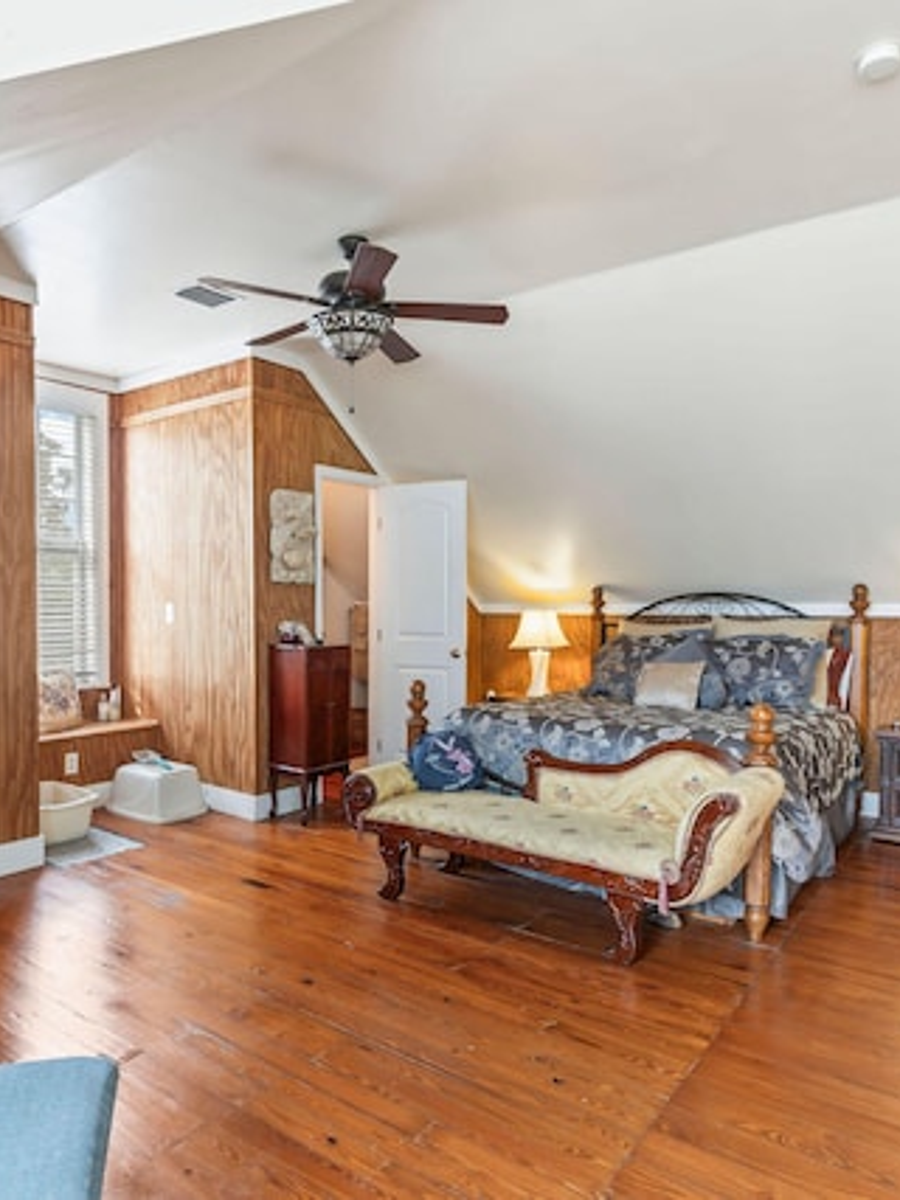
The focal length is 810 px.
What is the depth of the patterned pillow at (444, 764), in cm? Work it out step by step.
Edges: (408, 762), (480, 762)
Actual size: about 34.6 cm
Size in the image = 480 - 408 = 72 px
Distance = focal length * actual size / size in the image = 810 * 34.6 / 72 = 389.2 cm
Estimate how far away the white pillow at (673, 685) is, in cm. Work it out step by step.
Edges: (635, 685), (700, 685)
Actual size: about 36.1 cm
Size in the image = 700 - 635 = 65 px
Distance = focal length * actual size / size in the image = 810 * 36.1 / 65 = 449.9 cm
